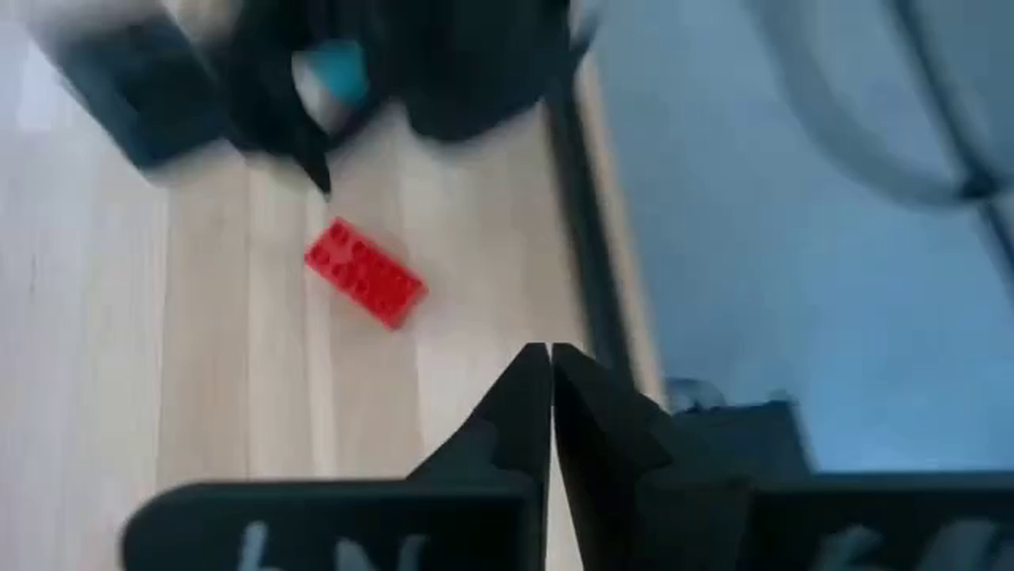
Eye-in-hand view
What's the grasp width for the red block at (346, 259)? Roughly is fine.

Maybe 3 cm.

